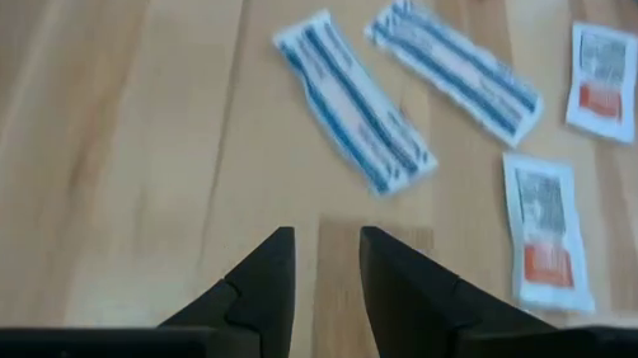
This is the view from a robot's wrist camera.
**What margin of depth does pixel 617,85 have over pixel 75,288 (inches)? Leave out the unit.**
2.8

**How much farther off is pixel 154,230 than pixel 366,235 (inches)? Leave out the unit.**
2.0

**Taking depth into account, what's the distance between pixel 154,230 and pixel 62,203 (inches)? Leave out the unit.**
1.5

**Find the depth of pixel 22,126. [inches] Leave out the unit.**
6.3

